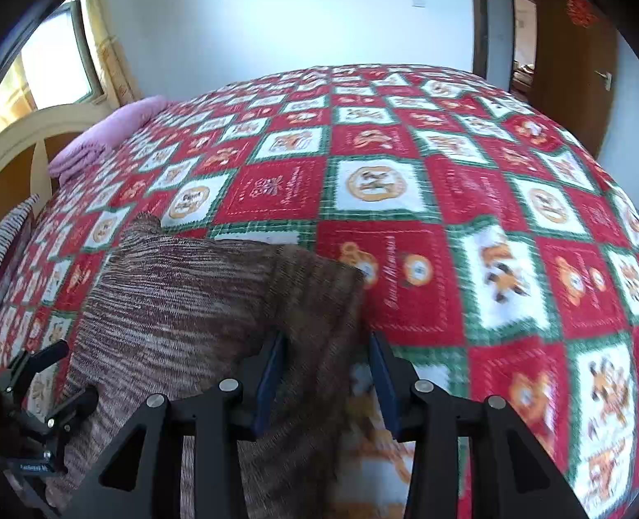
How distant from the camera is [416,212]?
0.183 meters

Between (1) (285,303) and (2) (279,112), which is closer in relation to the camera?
(1) (285,303)

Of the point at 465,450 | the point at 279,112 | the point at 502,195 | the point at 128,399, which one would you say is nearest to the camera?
the point at 465,450

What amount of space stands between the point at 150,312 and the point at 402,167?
23.9 cm

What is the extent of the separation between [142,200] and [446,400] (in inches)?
16.04

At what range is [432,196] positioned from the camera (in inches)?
7.60

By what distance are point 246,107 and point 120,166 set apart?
356 millimetres

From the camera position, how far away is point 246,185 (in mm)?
236

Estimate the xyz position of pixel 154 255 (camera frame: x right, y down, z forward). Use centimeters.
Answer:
(-11.5, -0.4, 14.9)

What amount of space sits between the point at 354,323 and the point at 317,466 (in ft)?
0.243

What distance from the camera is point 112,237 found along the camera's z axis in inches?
10.27

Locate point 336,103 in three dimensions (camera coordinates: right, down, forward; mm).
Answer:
(27, -276, 383)

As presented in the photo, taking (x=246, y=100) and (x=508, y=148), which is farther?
(x=246, y=100)

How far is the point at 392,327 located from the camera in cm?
13.4

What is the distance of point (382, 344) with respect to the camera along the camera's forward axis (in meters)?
0.099

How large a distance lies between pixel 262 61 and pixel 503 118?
64.91 inches

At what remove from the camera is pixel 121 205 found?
1.026ft

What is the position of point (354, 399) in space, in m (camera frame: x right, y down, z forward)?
(0.017, 0.069, 0.111)

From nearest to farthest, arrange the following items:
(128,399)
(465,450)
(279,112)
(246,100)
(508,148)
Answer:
(465,450) < (128,399) < (508,148) < (279,112) < (246,100)

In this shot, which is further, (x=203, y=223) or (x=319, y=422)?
(x=203, y=223)

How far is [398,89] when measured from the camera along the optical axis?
0.436 m

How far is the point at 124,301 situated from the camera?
5.44 inches

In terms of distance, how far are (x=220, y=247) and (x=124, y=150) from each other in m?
0.816
